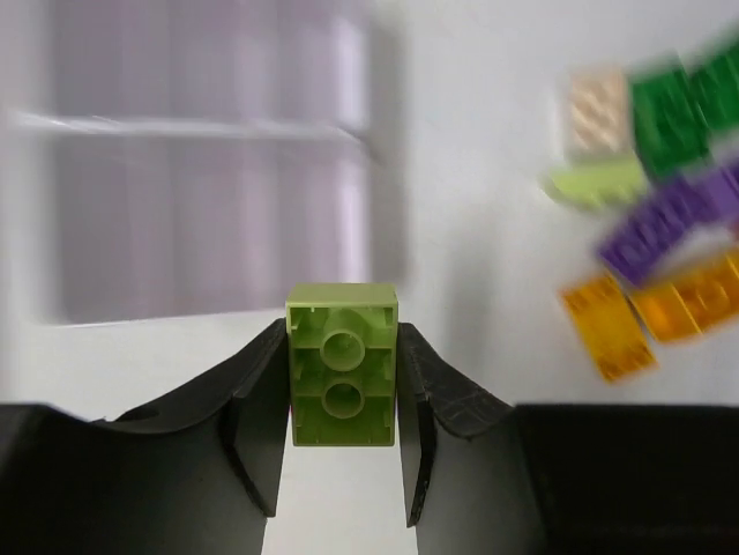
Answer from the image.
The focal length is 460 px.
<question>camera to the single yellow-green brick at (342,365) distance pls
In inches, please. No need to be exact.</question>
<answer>about 5 inches</answer>
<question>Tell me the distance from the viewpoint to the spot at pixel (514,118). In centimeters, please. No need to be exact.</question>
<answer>about 29 centimeters</answer>
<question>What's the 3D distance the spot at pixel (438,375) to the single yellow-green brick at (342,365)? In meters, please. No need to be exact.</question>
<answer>about 0.04 meters</answer>
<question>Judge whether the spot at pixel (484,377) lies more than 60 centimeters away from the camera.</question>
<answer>no</answer>
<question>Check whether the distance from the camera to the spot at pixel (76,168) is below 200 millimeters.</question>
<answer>no</answer>
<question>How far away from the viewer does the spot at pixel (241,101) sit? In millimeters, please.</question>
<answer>about 329 millimeters</answer>
